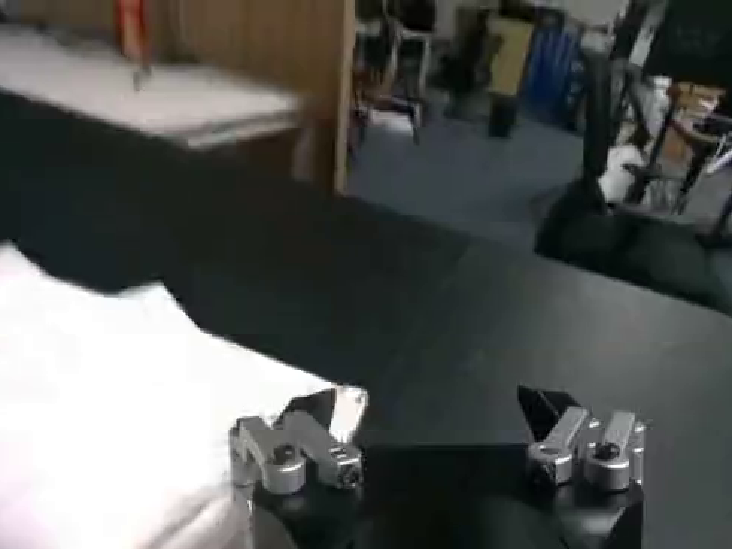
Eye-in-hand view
the spot at column 409, row 428 observed depth (inches): 11
the spot at column 212, row 440 observed depth (inches): 9
the spot at column 619, row 363 observed depth (inches): 14
the spot at column 121, row 370 observed depth (inches): 11
